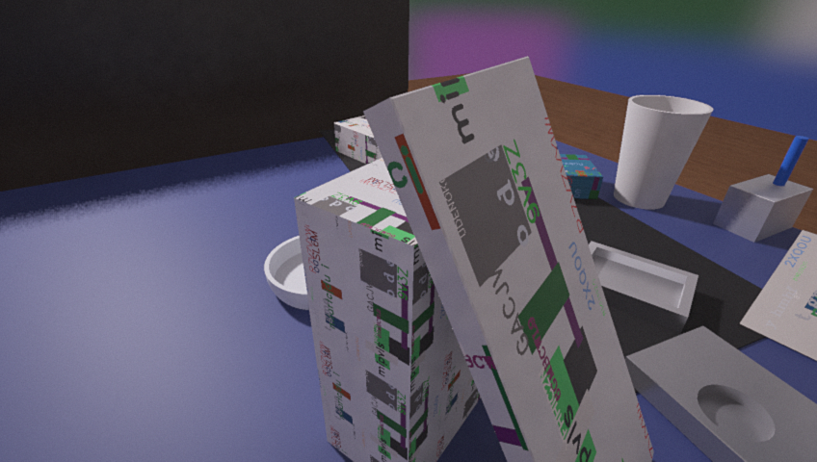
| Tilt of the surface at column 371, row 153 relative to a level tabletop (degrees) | 90 |
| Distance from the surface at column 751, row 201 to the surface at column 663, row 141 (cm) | 9.6 |
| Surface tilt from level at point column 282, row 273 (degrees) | 1 |
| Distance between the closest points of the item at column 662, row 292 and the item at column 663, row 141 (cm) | 12.7 |
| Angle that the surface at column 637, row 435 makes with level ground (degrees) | 61 |
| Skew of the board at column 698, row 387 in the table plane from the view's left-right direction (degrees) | 67 |
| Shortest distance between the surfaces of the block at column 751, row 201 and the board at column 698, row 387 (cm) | 18.9 |
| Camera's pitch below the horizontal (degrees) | 31 |
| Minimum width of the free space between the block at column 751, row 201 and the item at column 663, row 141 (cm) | 4.4 |
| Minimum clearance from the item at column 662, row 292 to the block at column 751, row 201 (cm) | 12.8 |
